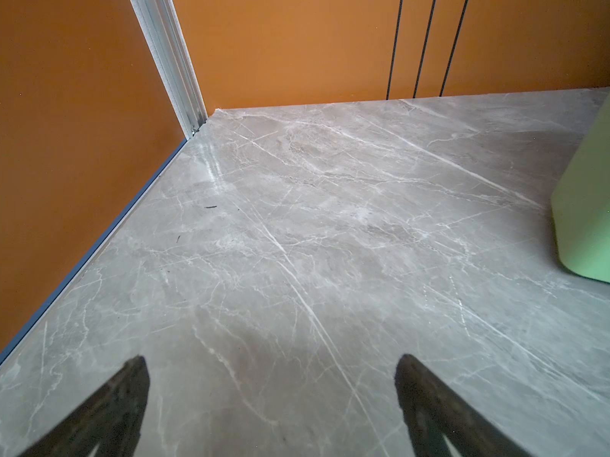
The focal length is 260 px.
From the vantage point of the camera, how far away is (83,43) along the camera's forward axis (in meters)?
0.264

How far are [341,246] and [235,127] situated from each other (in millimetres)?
269

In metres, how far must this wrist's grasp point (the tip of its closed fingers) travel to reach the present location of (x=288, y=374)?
0.076

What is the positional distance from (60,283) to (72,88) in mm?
206

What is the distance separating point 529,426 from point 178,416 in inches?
7.34

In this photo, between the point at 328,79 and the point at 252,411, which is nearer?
the point at 252,411

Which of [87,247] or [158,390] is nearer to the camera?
[158,390]

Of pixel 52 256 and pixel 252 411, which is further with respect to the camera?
pixel 52 256

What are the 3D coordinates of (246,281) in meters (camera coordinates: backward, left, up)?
(-0.207, 0.049, -0.040)

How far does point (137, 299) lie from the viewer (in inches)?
7.86

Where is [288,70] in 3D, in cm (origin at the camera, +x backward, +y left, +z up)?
(-40.4, 2.8, 23.6)

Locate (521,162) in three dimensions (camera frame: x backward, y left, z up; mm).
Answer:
(-278, -208, 60)

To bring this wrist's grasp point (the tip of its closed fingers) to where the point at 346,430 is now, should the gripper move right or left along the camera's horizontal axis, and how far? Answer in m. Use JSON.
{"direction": "right", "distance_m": 0.034}

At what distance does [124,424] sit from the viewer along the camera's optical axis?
0.075 m

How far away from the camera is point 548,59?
0.361 metres

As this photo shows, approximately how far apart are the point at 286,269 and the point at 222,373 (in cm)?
8.4

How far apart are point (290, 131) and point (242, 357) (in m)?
0.287

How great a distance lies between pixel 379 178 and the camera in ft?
0.918

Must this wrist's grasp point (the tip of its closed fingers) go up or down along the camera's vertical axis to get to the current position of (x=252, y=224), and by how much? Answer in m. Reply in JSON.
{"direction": "up", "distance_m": 0.053}

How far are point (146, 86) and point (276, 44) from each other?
0.208 metres

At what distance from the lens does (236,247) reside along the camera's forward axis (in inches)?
9.09

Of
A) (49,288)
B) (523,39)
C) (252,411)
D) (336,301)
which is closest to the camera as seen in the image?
(252,411)

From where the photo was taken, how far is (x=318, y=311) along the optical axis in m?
0.187

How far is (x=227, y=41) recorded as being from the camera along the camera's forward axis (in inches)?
15.20

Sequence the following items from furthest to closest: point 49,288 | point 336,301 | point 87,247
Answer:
point 87,247 > point 49,288 > point 336,301

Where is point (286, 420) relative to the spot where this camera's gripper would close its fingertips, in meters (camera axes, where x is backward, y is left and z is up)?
(-0.052, -0.002, -0.052)

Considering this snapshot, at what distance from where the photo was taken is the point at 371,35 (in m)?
0.364
